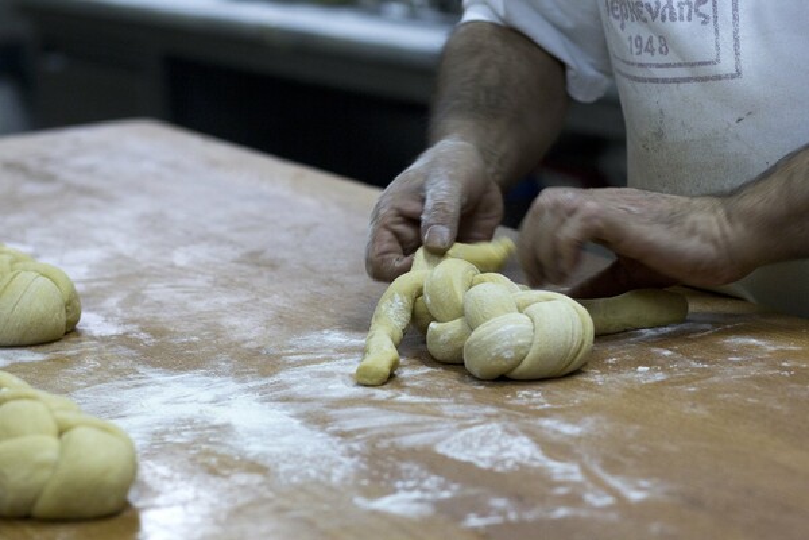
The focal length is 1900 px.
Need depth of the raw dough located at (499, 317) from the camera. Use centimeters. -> 137.8 cm.
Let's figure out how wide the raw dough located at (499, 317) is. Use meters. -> 0.102 m.
